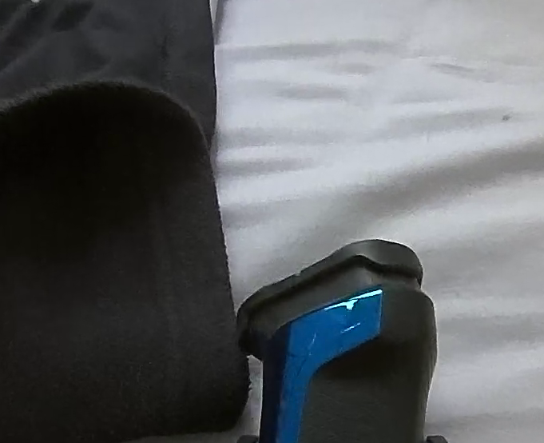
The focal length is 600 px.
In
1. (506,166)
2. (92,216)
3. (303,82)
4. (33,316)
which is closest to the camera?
(33,316)

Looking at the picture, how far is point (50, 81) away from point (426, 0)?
21.2cm

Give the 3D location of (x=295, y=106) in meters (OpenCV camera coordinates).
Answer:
(0.009, -0.050, 0.259)

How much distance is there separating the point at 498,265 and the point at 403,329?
106 millimetres

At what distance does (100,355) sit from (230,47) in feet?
0.611

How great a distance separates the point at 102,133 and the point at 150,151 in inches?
0.69

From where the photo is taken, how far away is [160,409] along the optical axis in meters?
0.159

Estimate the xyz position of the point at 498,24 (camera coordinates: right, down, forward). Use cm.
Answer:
(12.5, -11.6, 31.2)

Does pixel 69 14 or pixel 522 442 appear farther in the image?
pixel 69 14

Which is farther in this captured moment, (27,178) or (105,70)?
(105,70)

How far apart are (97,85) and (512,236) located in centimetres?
15.3

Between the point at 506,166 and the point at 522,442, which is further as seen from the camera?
the point at 506,166

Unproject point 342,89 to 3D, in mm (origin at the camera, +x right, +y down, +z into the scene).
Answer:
(31, -60, 266)

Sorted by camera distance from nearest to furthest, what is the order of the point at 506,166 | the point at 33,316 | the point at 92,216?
the point at 33,316
the point at 92,216
the point at 506,166

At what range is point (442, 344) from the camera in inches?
7.21

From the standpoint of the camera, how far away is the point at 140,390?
0.158 metres

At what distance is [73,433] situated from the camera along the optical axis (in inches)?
5.99

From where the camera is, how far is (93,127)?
181 millimetres

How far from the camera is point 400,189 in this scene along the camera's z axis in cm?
22.3

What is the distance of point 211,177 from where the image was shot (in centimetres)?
20.6

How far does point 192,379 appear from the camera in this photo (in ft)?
0.536

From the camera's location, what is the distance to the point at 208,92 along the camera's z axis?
9.70 inches

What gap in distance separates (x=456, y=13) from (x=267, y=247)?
20.0 centimetres
